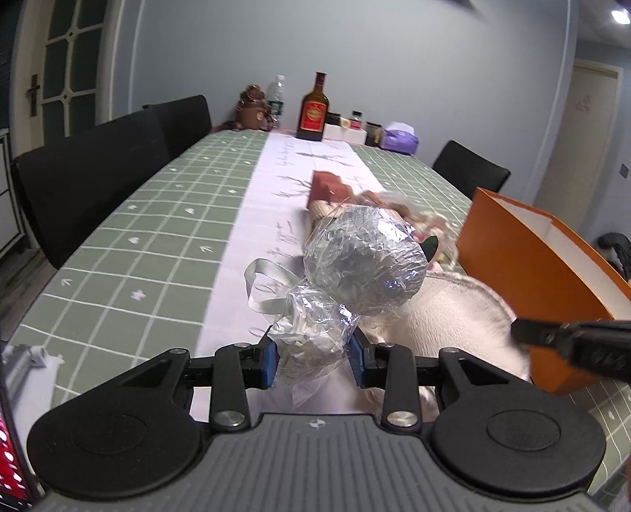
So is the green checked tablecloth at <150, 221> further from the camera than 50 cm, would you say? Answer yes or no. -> no
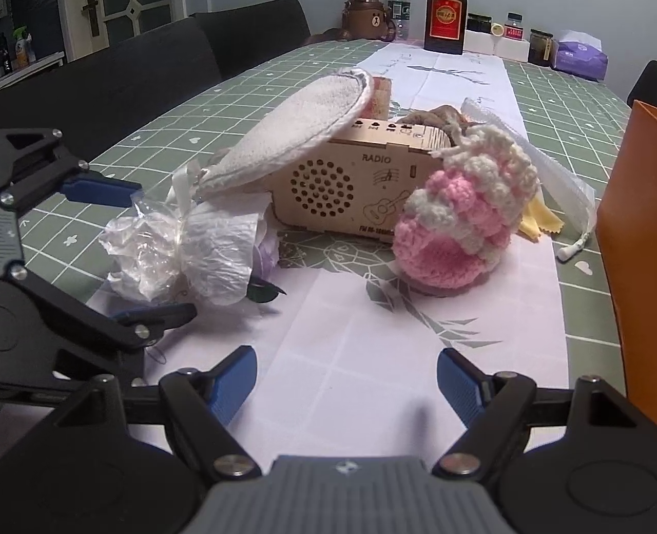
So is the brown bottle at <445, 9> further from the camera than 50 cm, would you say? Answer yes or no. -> yes
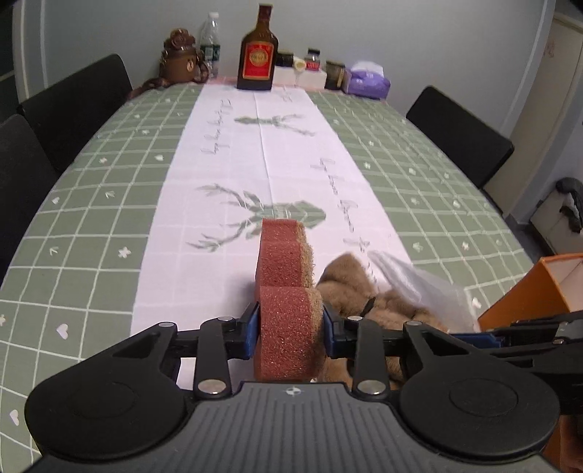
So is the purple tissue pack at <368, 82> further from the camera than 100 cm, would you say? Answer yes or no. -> no
